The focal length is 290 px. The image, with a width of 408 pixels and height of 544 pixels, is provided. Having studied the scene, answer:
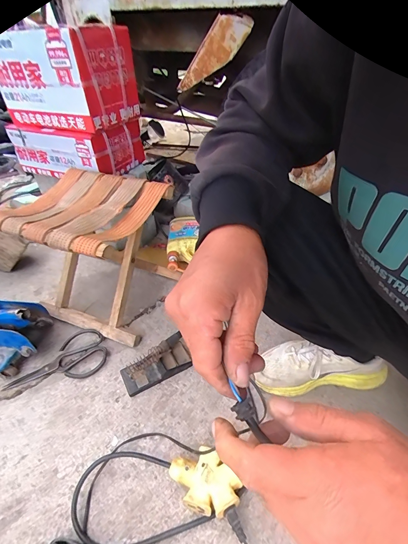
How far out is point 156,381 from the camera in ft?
1.998

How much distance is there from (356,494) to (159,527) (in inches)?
17.16

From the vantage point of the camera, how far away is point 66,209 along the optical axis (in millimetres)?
639

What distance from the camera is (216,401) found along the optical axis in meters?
0.580

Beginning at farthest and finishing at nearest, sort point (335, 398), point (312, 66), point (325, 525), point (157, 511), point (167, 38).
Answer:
point (167, 38) > point (335, 398) > point (157, 511) > point (312, 66) > point (325, 525)

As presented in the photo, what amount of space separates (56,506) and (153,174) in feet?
3.105

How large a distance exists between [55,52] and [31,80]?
11.3 cm

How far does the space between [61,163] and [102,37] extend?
34.1 centimetres

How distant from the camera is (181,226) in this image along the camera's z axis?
3.027 feet

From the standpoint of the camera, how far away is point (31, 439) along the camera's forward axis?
0.540 m

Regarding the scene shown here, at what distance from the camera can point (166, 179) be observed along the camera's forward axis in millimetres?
1012

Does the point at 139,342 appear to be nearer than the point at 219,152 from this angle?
No

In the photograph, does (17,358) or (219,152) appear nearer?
(219,152)

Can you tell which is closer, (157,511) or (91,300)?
(157,511)

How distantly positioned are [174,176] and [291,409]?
0.951 meters

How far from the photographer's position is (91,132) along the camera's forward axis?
74.3cm

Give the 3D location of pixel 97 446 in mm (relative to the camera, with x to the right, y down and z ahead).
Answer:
(-194, 321, 528)

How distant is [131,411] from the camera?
57.2 centimetres

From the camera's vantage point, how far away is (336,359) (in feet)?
1.765

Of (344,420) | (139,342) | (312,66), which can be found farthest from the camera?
(139,342)

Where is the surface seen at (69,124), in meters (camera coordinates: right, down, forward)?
(-0.370, -0.406, 0.794)

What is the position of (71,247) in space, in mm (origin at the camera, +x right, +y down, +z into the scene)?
(-233, -42, 509)
